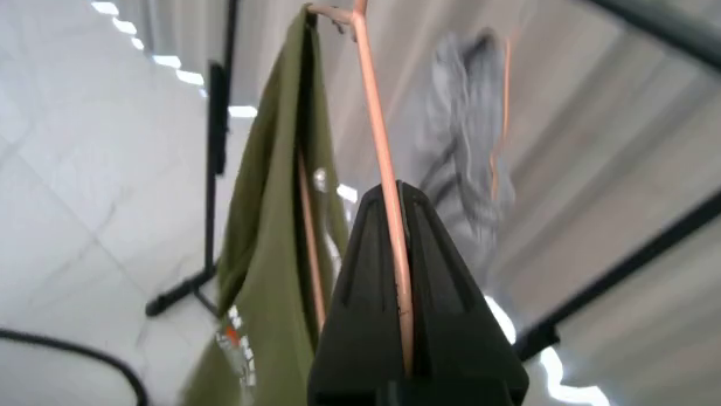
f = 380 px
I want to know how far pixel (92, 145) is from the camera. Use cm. 139.8 cm
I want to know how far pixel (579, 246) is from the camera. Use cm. 113.0 cm
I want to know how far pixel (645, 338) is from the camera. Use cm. 113.9 cm
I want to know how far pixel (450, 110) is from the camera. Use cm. 47.9 cm
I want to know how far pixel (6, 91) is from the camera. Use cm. 144.5 cm
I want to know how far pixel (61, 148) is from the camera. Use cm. 135.4 cm
